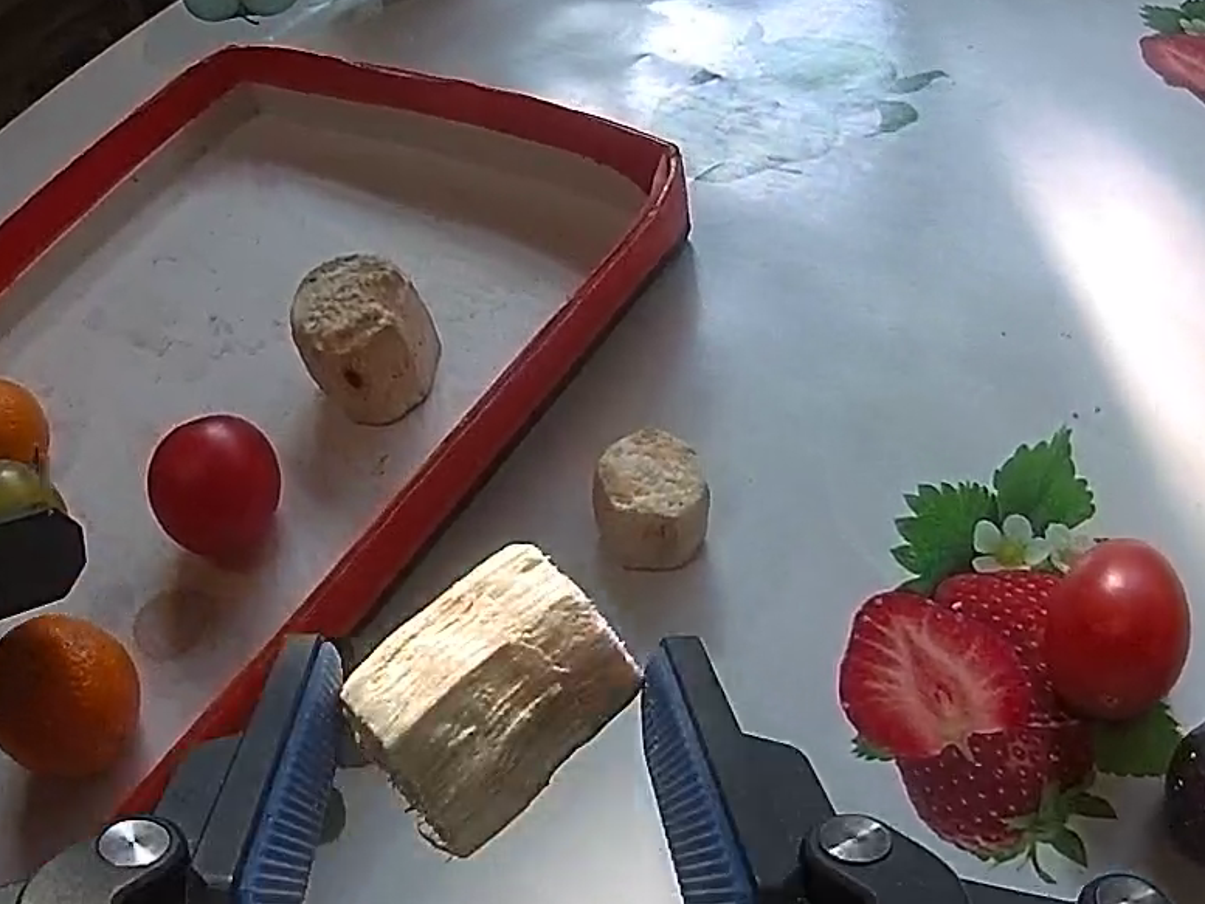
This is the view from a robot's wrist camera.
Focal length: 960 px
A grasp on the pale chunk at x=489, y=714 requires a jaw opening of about 3.4cm.
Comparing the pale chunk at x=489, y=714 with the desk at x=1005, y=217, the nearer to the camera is the pale chunk.
